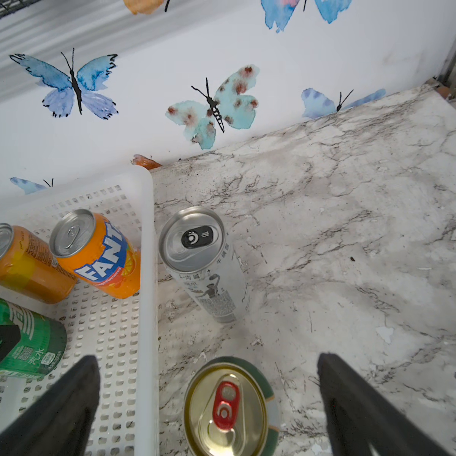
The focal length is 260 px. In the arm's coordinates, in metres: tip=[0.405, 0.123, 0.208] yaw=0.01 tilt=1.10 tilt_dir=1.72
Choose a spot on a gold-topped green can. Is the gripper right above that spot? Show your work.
Gold-topped green can: pixel (226, 406)
Where the gripper would land: (238, 393)
Error right in the picture ≈ -0.008 m
Error up in the picture ≈ -0.006 m
Picture right, in the arm's axes = (cos(yaw), sin(yaw)) = (cos(0.01), sin(0.01)) = (1.000, 0.010)
Picture up, in the arm's axes = (-sin(yaw), cos(yaw)) = (-0.010, 1.000)
Move = error right × picture right + error up × picture up = -0.008 × (1.000, 0.010) + (-0.006) × (-0.010, 1.000) = (-0.008, -0.006) m
New position = tip + move = (0.405, 0.123) + (-0.008, -0.006) = (0.397, 0.117) m
Distance to move = √((-0.008)² + (-0.006)²) = 0.010 m
Lined up (within 0.02 m)? 0.010 < 0.02, so yes
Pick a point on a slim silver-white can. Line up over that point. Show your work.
Slim silver-white can: pixel (203, 260)
Where the gripper would land: (238, 393)
Error right in the picture ≈ -0.015 m
Error up in the picture ≈ 0.074 m
Picture right, in the arm's axes = (cos(yaw), sin(yaw)) = (cos(0.01), sin(0.01)) = (1.000, 0.010)
Picture up, in the arm's axes = (-sin(yaw), cos(yaw)) = (-0.010, 1.000)
Move = error right × picture right + error up × picture up = -0.015 × (1.000, 0.010) + 0.074 × (-0.010, 1.000) = (-0.016, 0.074) m
New position = tip + move = (0.405, 0.123) + (-0.016, 0.074) = (0.389, 0.197) m
Distance to move = √((-0.016)² + 0.074²) = 0.076 m
Lined up to begin with (within 0.02 m)? 0.076 ≥ 0.02, so no
